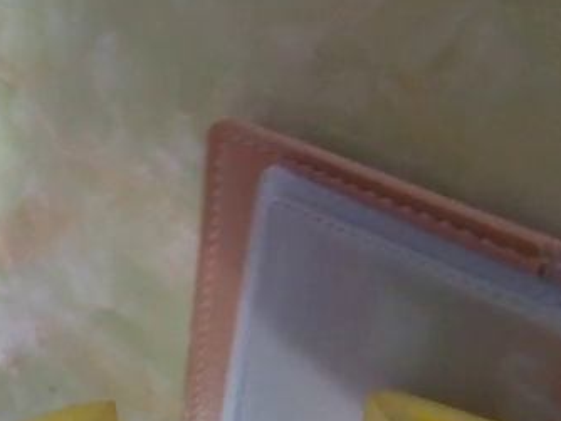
Prompt: Need depth of the card holder at column 392, row 322 from the camera. No need to be exact.
Response: 99 millimeters

Prompt: What is the distance between the camera and point column 108, row 181? No need to be exact.
Response: 151 millimeters

Prompt: Would point column 39, row 200 be farther from the viewpoint than point column 210, row 296?
Response: yes

Prompt: distance point column 39, row 200 and the card holder at column 392, row 322
No need to be exact.
Response: 114 millimeters

Prompt: Do you think point column 234, row 269 or point column 508, row 54 is closer to the camera?
Response: point column 508, row 54

Prompt: Depth reading at point column 256, row 135? No need to be exact.
Response: 115 millimeters

